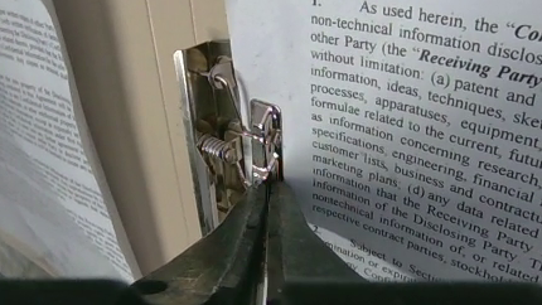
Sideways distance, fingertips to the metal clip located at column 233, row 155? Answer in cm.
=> Left: 1.2 cm
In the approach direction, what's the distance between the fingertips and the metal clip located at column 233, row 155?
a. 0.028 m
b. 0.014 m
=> b. 0.014 m
